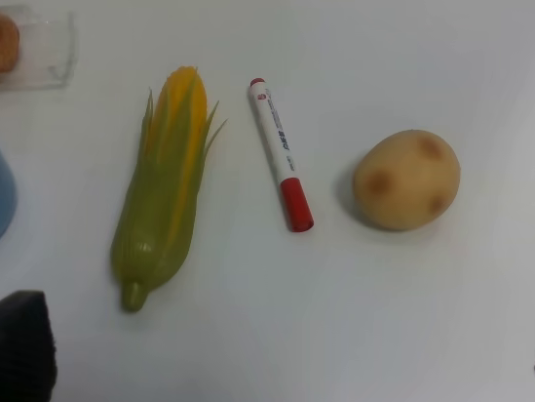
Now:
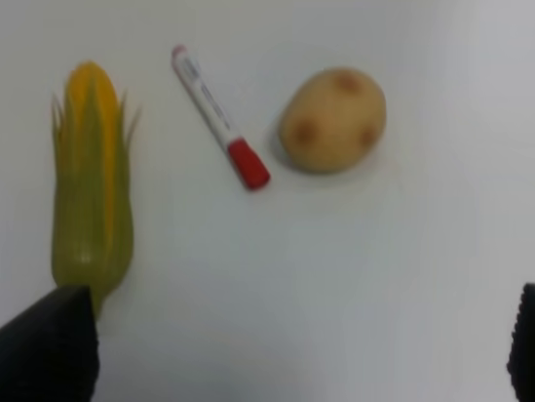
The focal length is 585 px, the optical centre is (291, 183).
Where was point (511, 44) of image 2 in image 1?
out of view
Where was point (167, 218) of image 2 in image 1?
[225, 230]
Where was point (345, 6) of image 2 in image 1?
[437, 78]
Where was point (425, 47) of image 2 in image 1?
[507, 134]
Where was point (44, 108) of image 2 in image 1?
[135, 101]
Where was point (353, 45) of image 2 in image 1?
[437, 115]
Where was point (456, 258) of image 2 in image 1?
[499, 343]
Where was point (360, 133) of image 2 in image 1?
[432, 197]
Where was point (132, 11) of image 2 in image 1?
[236, 34]
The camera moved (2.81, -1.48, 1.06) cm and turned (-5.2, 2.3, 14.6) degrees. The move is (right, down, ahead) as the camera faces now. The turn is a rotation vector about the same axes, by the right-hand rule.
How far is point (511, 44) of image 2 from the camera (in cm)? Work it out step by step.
Match in image 1: out of view, so can't triangulate
Depth by eye ≈ 44.7 cm
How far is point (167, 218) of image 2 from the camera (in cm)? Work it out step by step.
Match in image 1: (225, 230)
Lens distortion: small
Corrected for the turn = (225, 230) rotated by (5.2, -2.3, -14.6) degrees = (209, 196)
Disparity in x = 209 − 167 = 42 px
Pixels from centre = 209 − 291 = -82 px
Depth = (focal length × move right − pixels from centre × move ahead) ÷ disparity = (585 × 2.81 − (-82) × 1.06) ÷ 42 = (1643.85 − (-86.92)) ÷ 42 = 1730.77 ÷ 42 = 41.2 cm
